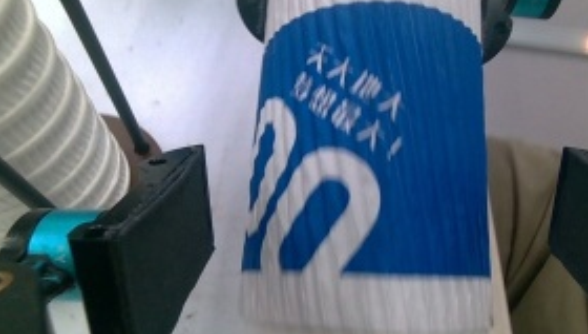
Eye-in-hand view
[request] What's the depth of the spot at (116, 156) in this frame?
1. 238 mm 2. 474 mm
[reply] 1
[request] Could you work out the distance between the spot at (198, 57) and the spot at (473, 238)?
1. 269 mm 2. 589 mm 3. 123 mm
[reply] 1
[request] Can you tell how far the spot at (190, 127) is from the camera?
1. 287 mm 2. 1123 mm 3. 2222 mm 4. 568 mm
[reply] 1
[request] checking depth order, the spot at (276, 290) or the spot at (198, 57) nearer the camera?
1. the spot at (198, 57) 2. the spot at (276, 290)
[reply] 2
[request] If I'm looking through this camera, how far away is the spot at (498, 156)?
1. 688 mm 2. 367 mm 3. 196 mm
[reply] 2
